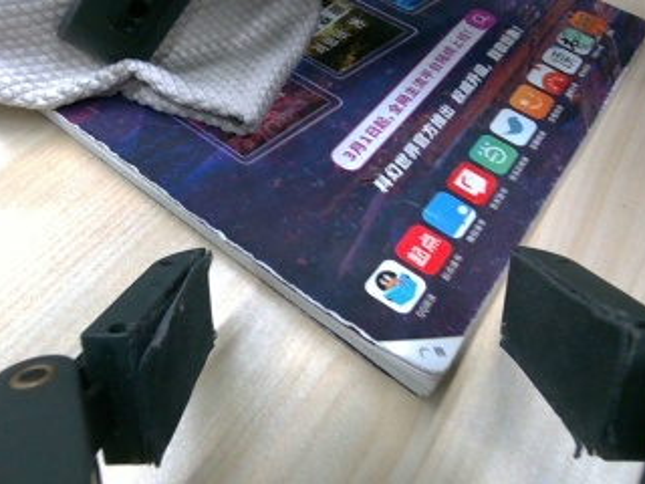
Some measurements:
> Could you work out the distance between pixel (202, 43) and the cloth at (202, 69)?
8 mm
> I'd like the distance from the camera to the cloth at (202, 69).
142 mm
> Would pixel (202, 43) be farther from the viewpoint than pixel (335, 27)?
no
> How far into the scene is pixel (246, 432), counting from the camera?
103 mm
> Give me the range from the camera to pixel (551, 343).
77 mm
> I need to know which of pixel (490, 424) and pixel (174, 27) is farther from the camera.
pixel (174, 27)
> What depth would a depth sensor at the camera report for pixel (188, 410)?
105 mm
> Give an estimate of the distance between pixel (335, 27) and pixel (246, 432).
143 mm
